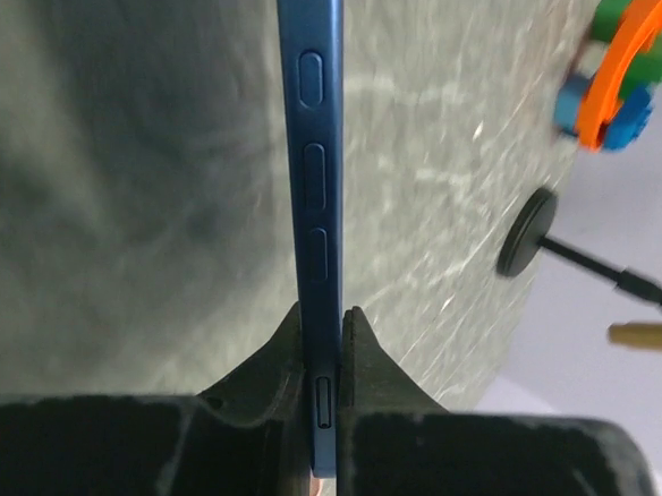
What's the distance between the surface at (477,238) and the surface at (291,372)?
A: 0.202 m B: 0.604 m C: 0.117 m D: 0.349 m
D
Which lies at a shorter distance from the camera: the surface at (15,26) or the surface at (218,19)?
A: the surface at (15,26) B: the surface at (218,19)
A
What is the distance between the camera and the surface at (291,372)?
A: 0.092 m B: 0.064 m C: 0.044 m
A
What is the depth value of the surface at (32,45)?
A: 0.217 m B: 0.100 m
B
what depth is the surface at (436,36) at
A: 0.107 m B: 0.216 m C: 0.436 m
B
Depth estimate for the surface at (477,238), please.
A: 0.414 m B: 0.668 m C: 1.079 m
A
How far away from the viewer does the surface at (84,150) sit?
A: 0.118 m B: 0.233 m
A
